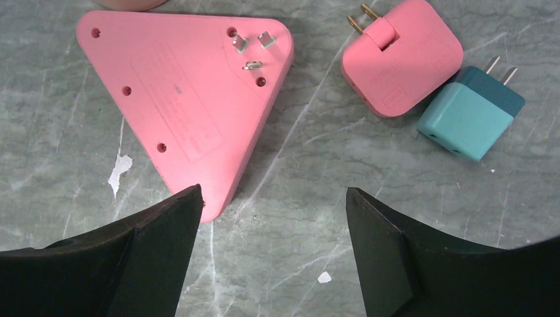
Input: From the camera's view, which way should the gripper move to get away from the blue charger at pixel x=475, y=107: right or left?
Output: left
Input: Does the pink charger at pixel x=401, y=59 lie within pixel columns 0 to width / 2?
Output: no
